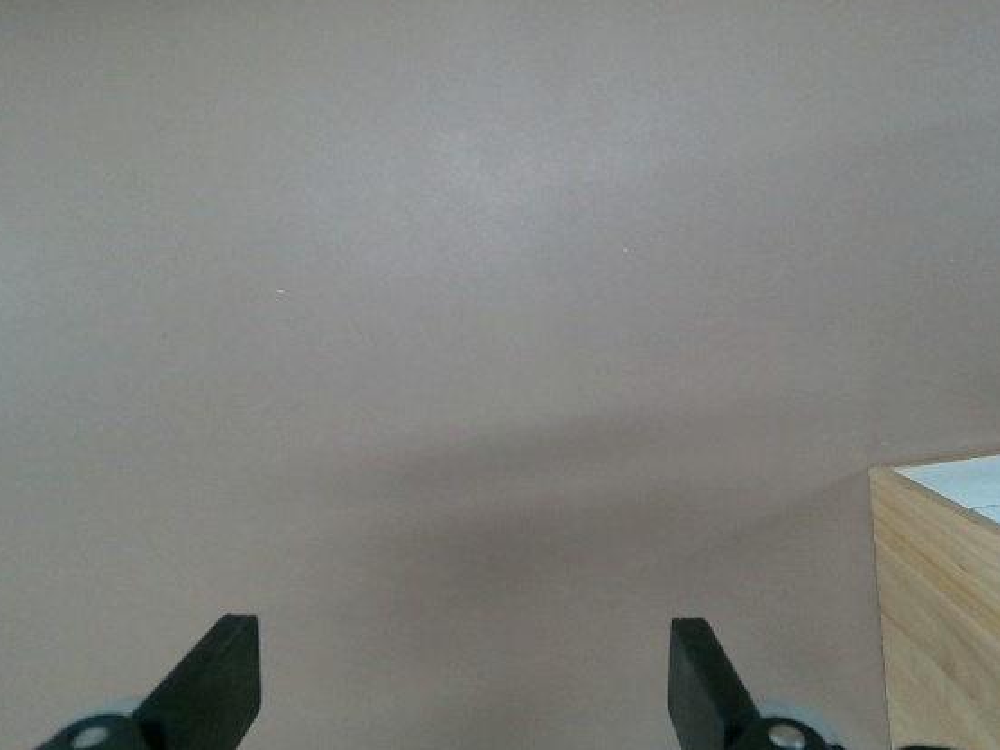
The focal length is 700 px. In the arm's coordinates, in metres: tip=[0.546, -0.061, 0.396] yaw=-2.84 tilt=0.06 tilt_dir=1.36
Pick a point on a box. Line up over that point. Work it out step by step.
Box: at (981, 532)
Going straight down, the gripper lands at: (515, 372)
Gap right in the picture ≈ 0.296 m
Gap up in the picture ≈ -0.086 m
Picture right, in the arm's axes = (cos(yaw), sin(yaw)) = (cos(-2.84), sin(-2.84)) = (-0.955, -0.297)
Picture up, in the arm's axes = (-sin(yaw), cos(yaw)) = (0.297, -0.955)
Move = gap right × picture right + gap up × picture up = 0.296 × (-0.955, -0.297) + (-0.086) × (0.297, -0.955) = (-0.308, -0.006) m
Goal = tip + move = (0.546, -0.061) + (-0.308, -0.006) = (0.238, -0.067) m
Distance to move = √((-0.308)² + (-0.006)²) = 0.308 m
Lined up before the move (within 0.02 m)? 0.308 ≥ 0.02, so no
